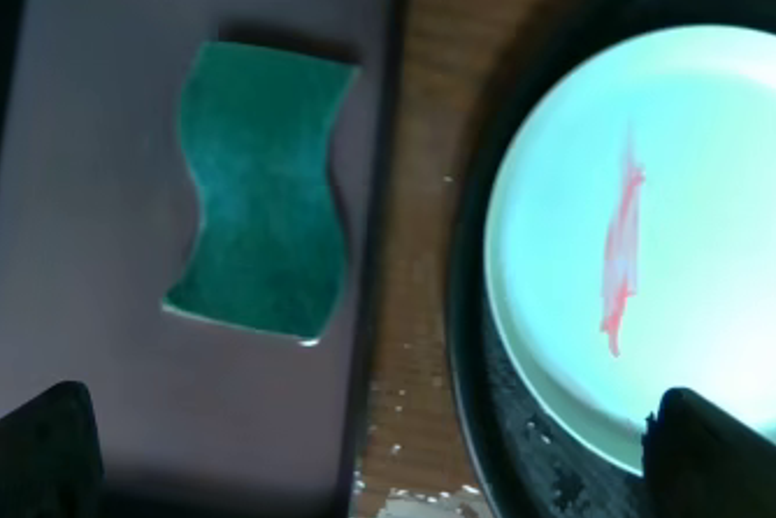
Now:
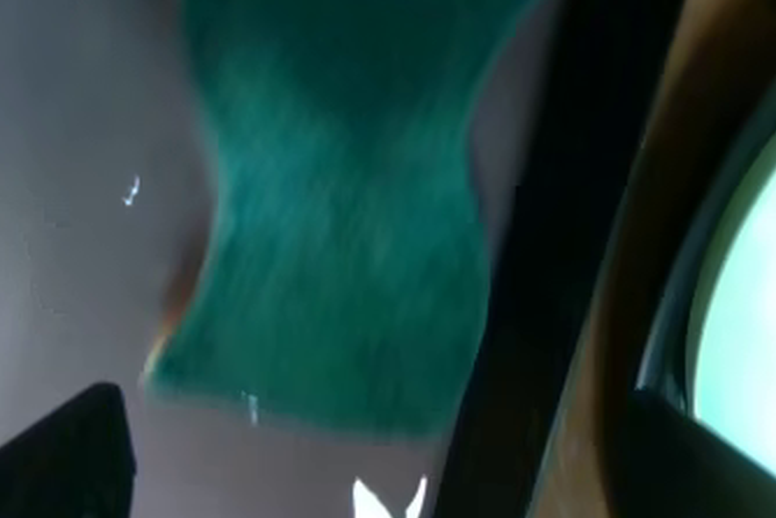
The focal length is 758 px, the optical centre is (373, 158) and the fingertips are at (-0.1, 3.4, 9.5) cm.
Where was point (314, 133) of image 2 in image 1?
[239, 165]
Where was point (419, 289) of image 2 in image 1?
[300, 244]
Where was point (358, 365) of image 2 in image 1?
[268, 285]
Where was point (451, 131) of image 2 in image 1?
[312, 163]
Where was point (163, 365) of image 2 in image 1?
[169, 297]
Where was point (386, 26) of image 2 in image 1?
[269, 111]
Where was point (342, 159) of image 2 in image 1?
[251, 176]
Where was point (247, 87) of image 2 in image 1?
[207, 147]
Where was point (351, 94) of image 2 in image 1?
[255, 143]
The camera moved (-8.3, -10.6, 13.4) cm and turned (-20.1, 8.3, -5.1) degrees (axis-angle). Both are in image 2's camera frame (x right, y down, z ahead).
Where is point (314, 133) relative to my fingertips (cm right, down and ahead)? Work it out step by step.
Same point in image 1: (239, 165)
Lens distortion: small
Without the rotation = (239, 165) rotated by (20.1, -8.3, 5.1) degrees = (121, -136)
Shift in y = -136 - 133 = -269 px
Pixels from centre = -136 - 158 = -294 px
Depth = (focal length * move down - pixels from centre * move ahead) / shift = (758 * (-10.6) - (-294) * 13.4) / (-269) = (-8034.8 - (-3939.6)) / (-269) = -4095.2 / (-269) = 15.2 cm
Right of the camera = (x - centre x) * depth / focal length = (314 - 373) * 15.2 / 758 = -1.2 cm
Down from the camera = (y - centre y) * depth / focal length = (133 - 158) * 15.2 / 758 = -0.5 cm
Offset = (right, down, depth) - fingertips = (-1.2, -0.5, 15.2) - (-0.1, 3.4, 9.5) = (-1.1, -3.9, 5.7) cm
Between the fingers? no
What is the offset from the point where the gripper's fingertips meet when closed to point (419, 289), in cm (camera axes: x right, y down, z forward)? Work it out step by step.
Same point in image 1: (300, 244)
Lens distortion: small
Without the rotation = (300, 244) rotated by (20.1, -8.3, 5.1) degrees = (187, -40)
Shift in y = -40 - 289 = -329 px
Pixels from centre = -40 - 158 = -198 px
Depth = (focal length * move down - pixels from centre * move ahead) / shift = (758 * (-10.6) - (-198) * 13.4) / (-329) = (-8034.8 - (-2653.2)) / (-329) = -5381.6 / (-329) = 16.4 cm
Right of the camera = (x - centre x) * depth / focal length = (419 - 373) * 16.4 / 758 = 1.0 cm
Down from the camera = (y - centre y) * depth / focal length = (289 - 158) * 16.4 / 758 = 2.8 cm
Offset = (right, down, depth) - fingertips = (1.0, 2.8, 16.4) - (-0.1, 3.4, 9.5) = (1.1, -0.6, 6.9) cm
Between the fingers? no
